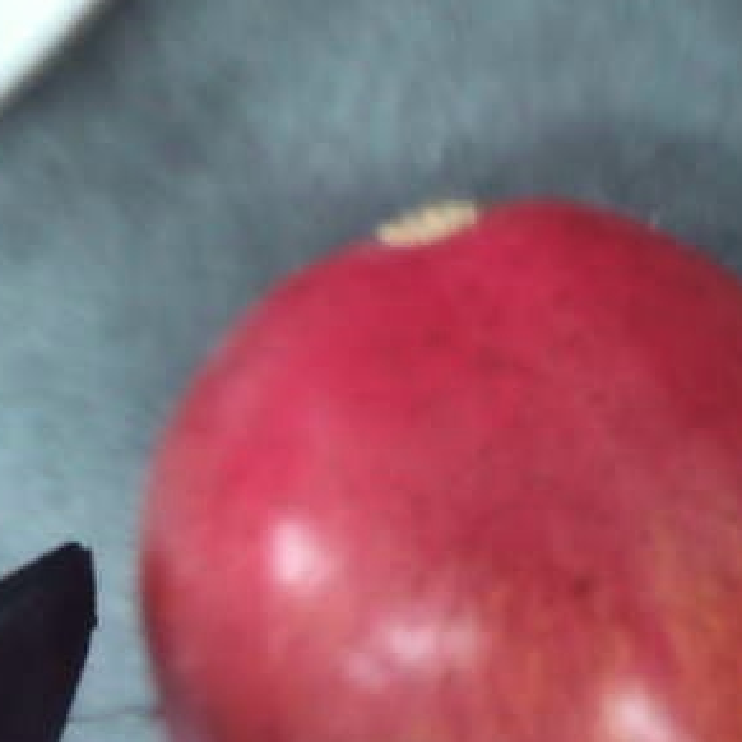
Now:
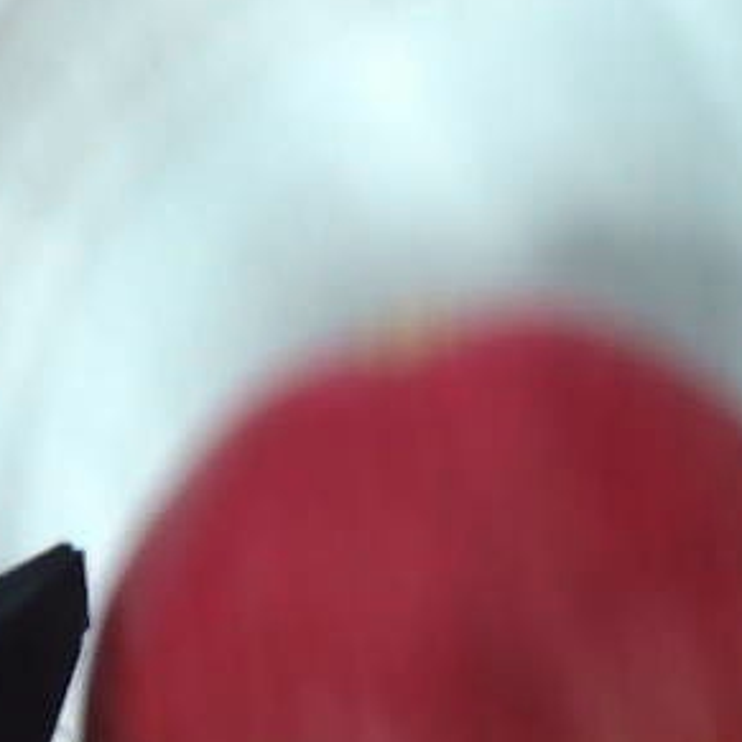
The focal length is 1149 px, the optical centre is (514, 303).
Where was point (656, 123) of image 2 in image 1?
out of view
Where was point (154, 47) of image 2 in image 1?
out of view
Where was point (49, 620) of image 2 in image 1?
on the gripper
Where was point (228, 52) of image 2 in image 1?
out of view
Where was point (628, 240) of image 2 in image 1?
out of view
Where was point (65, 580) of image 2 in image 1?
on the gripper
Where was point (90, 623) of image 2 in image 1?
on the gripper
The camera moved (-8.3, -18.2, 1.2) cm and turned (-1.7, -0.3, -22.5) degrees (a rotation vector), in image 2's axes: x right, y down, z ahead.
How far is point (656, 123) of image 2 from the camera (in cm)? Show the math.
Same point in image 1: out of view, so can't triangulate
Estimated depth ≈ 14.9 cm
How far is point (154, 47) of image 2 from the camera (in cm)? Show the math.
Same point in image 1: out of view, so can't triangulate
Estimated depth ≈ 15.5 cm
